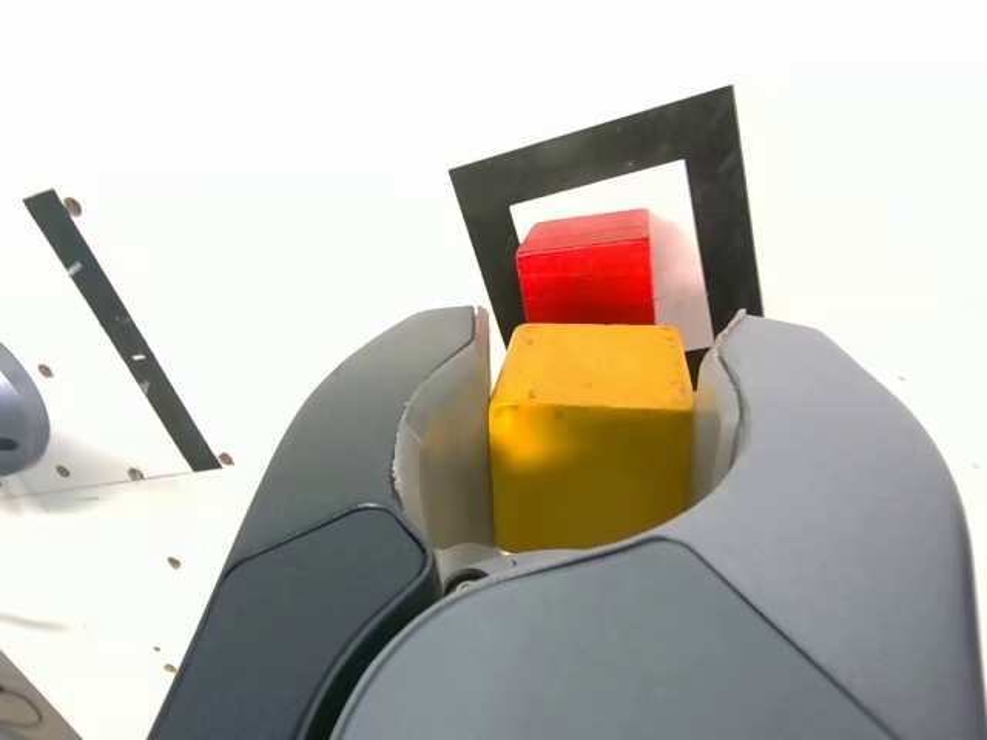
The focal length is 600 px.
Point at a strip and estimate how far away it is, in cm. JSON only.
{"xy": [116, 330], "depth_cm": 28.6}
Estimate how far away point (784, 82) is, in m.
0.182
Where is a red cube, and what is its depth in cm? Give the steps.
Position in the image: (588, 264)
Opposite edges: (517, 267), (653, 267)
Size in pixels = 653 − 517 = 136 px
Real size ≈ 4.1 cm
Depth = focal length × real size ÷ size in pixels = 600 × 4.1 ÷ 136 = 18.1 cm
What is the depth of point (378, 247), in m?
0.237
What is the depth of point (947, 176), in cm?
18.4
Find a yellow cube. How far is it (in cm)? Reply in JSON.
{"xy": [594, 440], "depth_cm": 11.3}
